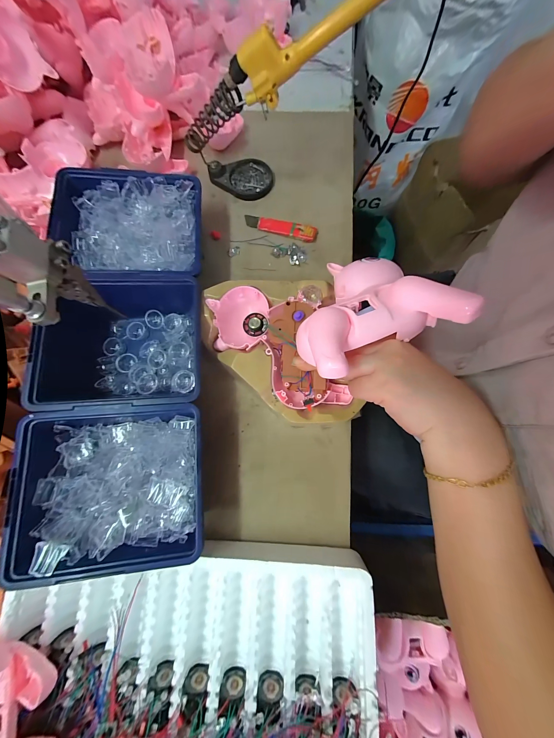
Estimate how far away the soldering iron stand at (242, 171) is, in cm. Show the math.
Opposite edges: (218, 84), (264, 197)
Physical size ≈ 16.2 cm
Size in the image = √((264 - 218)² + (197 - 84)²) = 122 px
Focal length ≈ 240 px
Depth = focal length × physical size / size in the image = 240 × 16.2 / 122 = 31.9 cm
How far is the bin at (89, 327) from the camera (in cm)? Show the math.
Opposite edges: (30, 342), (198, 342)
Physical size ≈ 19.6 cm
Size in the image = 198 - 30 = 168 px
Depth = focal length × physical size / size in the image = 240 × 19.6 / 168 = 28.0 cm
